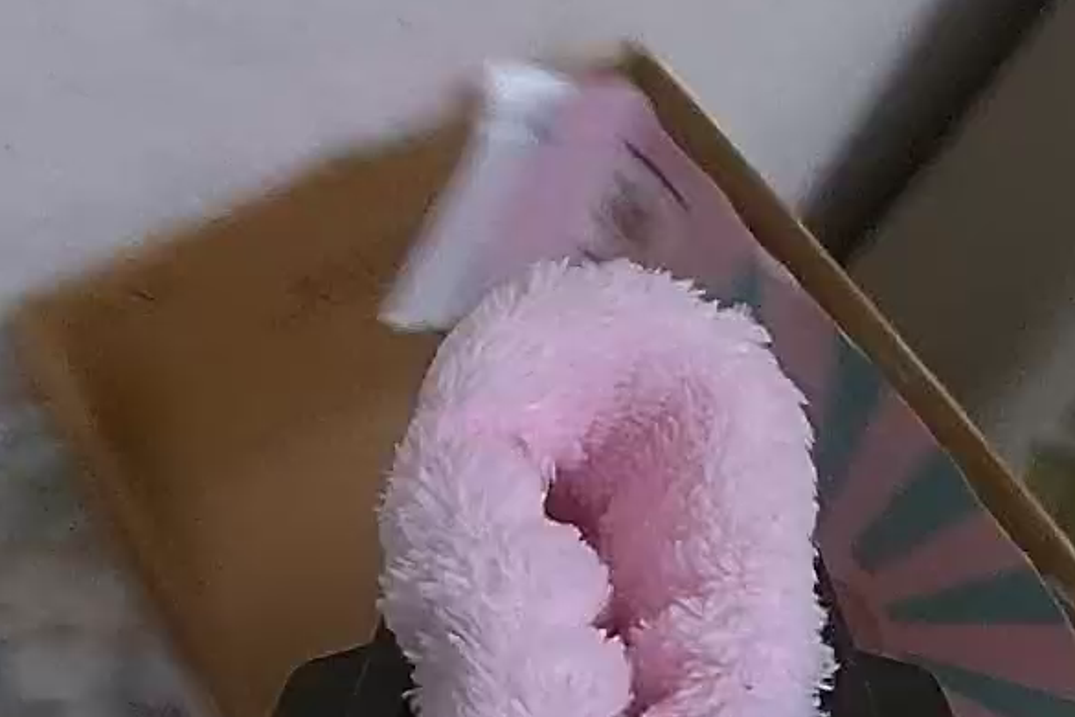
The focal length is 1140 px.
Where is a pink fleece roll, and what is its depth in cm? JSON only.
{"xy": [618, 605], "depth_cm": 10.0}
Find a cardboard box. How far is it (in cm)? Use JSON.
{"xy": [230, 381], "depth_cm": 28.8}
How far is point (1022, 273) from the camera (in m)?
0.384
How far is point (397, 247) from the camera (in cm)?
29.3
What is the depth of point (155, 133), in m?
0.229
